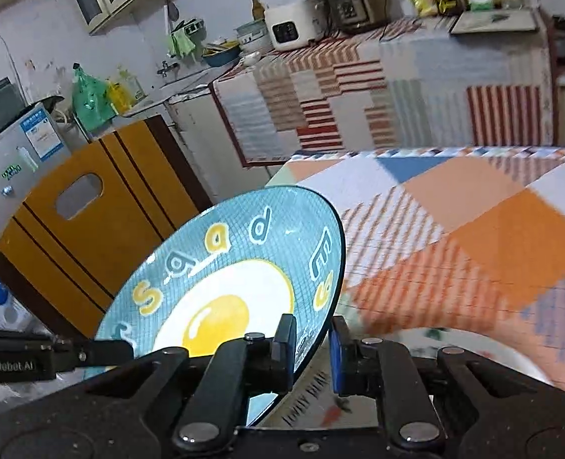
(1) What's the depth to pixel (320, 450)? Answer in a sentence.
Solution: I'd estimate 2.1 inches.
(2) How much greater is the camera distance to pixel (380, 67) than to pixel (133, 179)? Tell me briefly.
Solution: Close to 19.8 inches.
(3) What's the distance to pixel (384, 63) from the camera position? Tell me briefly.
Solution: About 43.3 inches.
(4) From the camera's point of view, which is nearer: pixel (556, 229) or pixel (19, 313)? Answer in a sentence.
Solution: The nearer one is pixel (556, 229).
